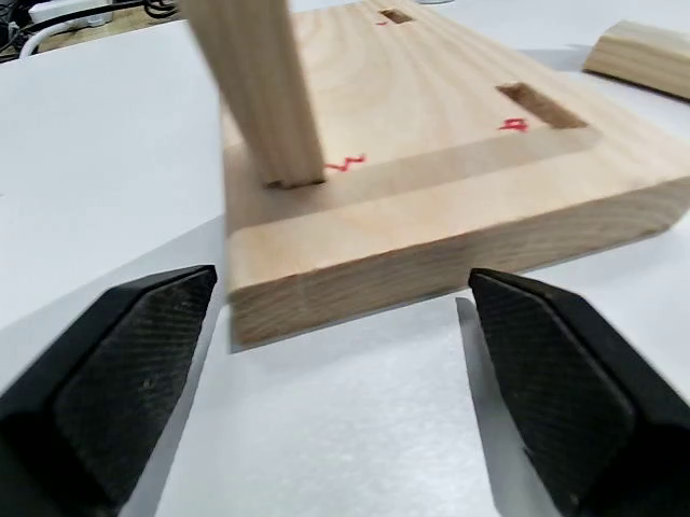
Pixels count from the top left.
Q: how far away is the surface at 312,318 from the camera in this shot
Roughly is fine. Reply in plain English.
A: Estimated at 0.10 metres.
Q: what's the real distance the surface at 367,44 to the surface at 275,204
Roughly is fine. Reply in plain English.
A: Looks like 0.13 metres.
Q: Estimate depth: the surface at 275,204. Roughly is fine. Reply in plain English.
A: Somewhere near 0.11 metres.
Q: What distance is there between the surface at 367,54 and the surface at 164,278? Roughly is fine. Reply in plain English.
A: They're about 0.16 metres apart.
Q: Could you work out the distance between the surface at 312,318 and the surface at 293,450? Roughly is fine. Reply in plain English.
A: Roughly 0.04 metres.
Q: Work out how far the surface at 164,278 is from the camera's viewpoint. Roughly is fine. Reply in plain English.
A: 0.08 metres, roughly.
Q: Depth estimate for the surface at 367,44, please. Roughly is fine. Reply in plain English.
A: Its depth is about 0.18 metres.
